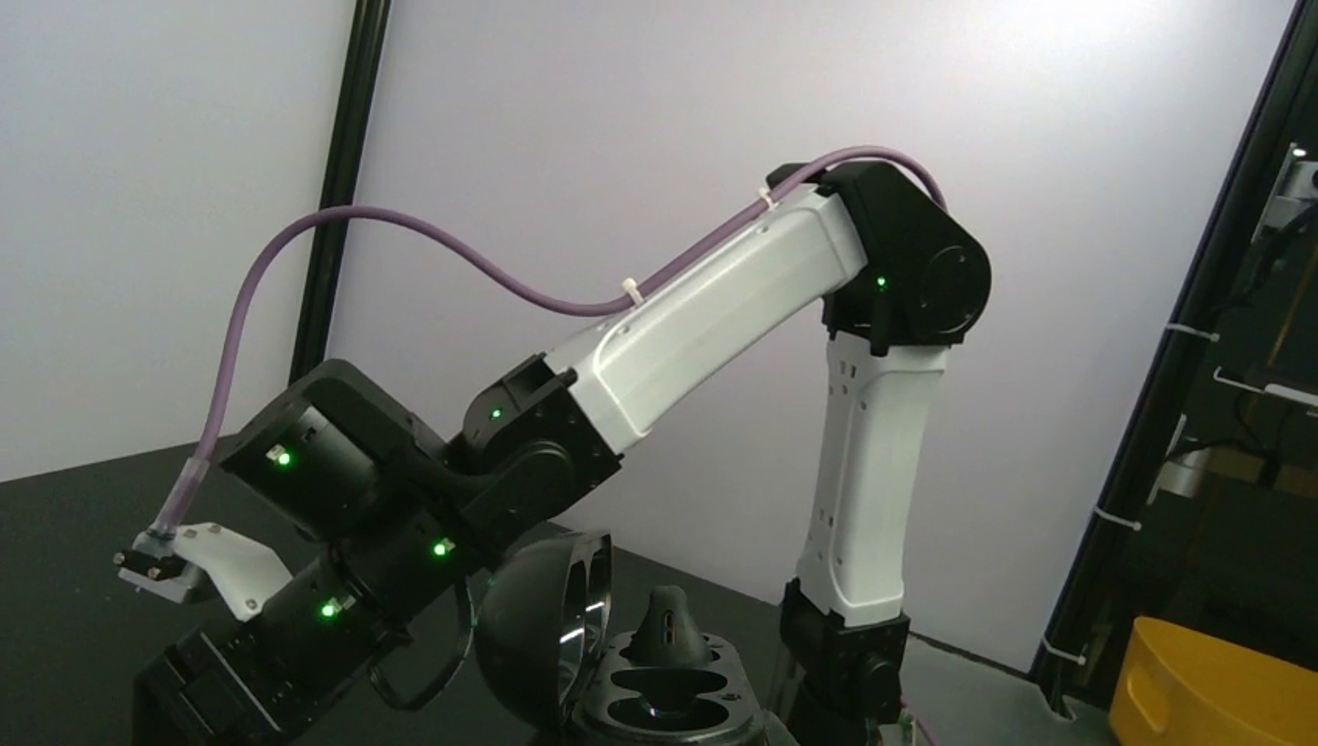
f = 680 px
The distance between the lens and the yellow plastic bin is 56.9 centimetres.
